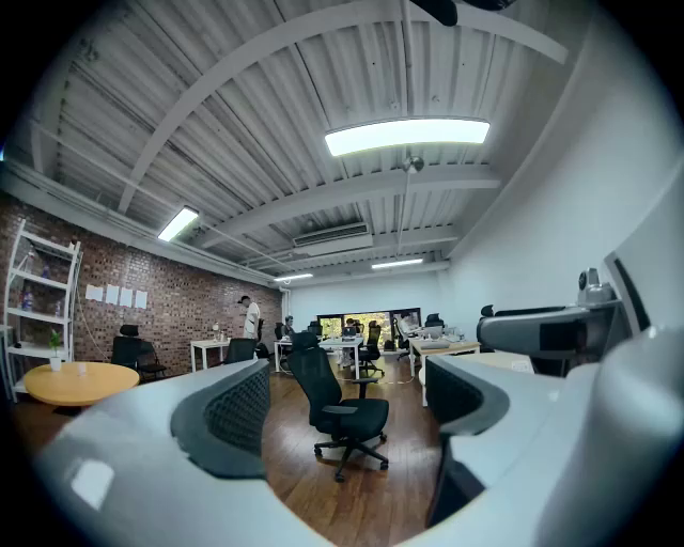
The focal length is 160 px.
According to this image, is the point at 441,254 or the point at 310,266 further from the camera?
the point at 310,266

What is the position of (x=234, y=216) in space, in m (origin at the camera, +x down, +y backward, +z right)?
(-1.048, -2.321, -1.908)

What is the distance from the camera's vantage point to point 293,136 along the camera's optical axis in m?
1.236

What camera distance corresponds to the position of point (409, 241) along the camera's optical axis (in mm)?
3144

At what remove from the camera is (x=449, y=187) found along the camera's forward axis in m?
1.594

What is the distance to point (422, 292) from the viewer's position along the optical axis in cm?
458.7

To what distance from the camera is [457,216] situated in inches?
104.98

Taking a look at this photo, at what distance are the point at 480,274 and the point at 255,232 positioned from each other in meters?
4.364

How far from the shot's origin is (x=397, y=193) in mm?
1760

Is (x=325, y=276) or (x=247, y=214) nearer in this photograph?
(x=247, y=214)

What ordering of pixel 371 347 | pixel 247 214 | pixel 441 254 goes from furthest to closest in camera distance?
1. pixel 441 254
2. pixel 371 347
3. pixel 247 214

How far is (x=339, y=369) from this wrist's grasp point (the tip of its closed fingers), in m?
3.793

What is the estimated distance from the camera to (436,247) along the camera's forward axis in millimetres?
4139

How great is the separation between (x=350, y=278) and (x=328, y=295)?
109.8 cm

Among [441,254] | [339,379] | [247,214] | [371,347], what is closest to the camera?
[247,214]

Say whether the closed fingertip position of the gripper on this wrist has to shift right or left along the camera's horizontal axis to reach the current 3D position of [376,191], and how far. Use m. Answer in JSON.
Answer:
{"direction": "right", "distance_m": 0.337}

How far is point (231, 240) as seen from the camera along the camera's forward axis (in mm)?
2910

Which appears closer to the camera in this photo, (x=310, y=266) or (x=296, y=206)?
(x=296, y=206)

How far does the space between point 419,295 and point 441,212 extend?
2.702m

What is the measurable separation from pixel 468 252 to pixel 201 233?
5348 millimetres

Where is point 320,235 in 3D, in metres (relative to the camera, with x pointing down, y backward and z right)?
(-0.740, -2.741, -0.470)

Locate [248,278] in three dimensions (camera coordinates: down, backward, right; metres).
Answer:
(0.011, -4.084, -2.739)

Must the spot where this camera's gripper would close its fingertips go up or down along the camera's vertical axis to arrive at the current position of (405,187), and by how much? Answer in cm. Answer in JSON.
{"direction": "up", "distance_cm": 104.8}

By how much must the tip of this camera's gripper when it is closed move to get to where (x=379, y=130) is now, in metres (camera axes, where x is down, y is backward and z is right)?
(-0.982, -0.688, 0.199)

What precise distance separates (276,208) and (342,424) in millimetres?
2512

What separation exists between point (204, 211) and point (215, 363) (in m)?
3.132

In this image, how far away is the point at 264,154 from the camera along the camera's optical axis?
1.366 m
